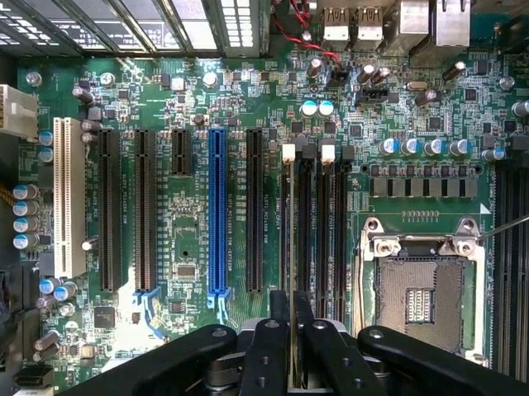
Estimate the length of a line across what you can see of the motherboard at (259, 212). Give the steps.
Real span: about 26.6 cm
Endpoints: (35, 225), (493, 200)
Apparent span = sqrt((493 - 35)^2 + (225 - 200)^2) = 459 px
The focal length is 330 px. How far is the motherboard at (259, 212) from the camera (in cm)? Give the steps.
Distance = focal length * real span / apparent span = 330 * 26.6 / 459 = 19.1 cm
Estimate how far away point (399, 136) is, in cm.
18.6
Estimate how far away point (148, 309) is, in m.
0.174
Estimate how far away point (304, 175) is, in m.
0.183
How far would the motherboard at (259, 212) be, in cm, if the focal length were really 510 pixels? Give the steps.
Distance = focal length * real span / apparent span = 510 * 26.6 / 459 = 29.6 cm
